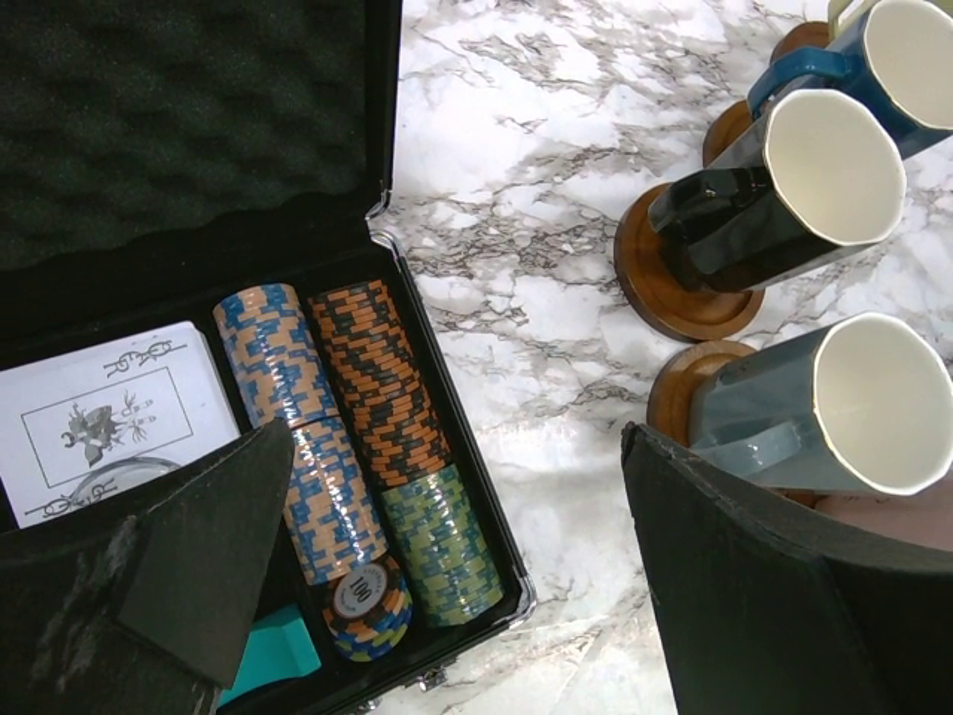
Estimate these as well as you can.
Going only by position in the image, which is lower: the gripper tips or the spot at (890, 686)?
the spot at (890, 686)
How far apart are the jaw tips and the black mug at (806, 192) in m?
around 0.231 m
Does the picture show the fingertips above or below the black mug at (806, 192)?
below
